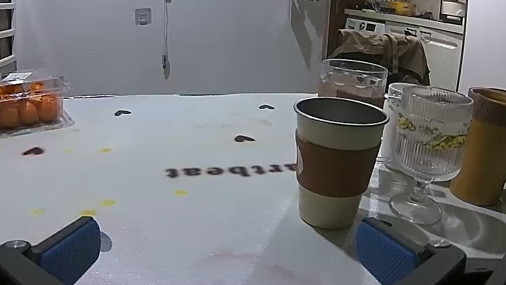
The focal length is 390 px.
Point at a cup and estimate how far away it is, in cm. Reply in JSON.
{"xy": [339, 131], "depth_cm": 29.9}
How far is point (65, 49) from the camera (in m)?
1.270
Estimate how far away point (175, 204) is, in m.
0.377
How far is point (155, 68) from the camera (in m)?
1.352
